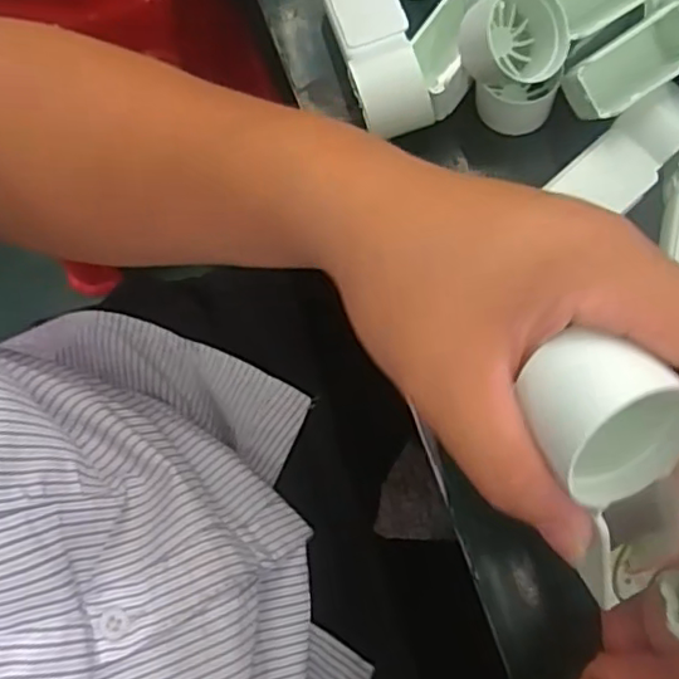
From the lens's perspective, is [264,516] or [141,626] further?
[264,516]

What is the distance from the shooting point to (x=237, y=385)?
0.466m

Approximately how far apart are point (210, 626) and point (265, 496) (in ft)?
0.306

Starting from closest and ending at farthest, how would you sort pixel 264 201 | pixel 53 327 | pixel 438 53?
pixel 264 201 → pixel 438 53 → pixel 53 327

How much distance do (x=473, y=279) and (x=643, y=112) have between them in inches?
7.16

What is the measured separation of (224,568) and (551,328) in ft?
0.625

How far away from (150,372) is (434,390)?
0.313 metres

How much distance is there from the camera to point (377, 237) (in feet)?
0.657

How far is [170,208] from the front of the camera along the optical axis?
10.09 inches

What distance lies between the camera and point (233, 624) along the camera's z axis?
30.2cm

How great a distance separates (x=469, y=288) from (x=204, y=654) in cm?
19.7

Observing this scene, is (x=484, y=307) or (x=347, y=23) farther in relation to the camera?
(x=347, y=23)

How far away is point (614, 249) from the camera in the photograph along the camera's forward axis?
6.66 inches

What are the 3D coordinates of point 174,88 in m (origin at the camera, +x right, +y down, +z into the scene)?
(-0.059, -0.092, 0.266)

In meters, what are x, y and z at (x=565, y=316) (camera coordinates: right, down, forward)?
(0.058, -0.006, 0.175)

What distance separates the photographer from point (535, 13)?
1.017 ft

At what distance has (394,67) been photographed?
32.0cm

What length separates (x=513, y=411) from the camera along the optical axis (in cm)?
18.1

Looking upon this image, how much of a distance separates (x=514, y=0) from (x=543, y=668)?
0.966 feet

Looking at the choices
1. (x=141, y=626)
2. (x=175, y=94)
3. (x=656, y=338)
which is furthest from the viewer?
(x=141, y=626)

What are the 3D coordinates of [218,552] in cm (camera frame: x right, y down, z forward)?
(-4.9, 8.8, 30.9)

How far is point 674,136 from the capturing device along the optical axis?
29.7 centimetres

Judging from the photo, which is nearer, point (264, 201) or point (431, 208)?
point (431, 208)
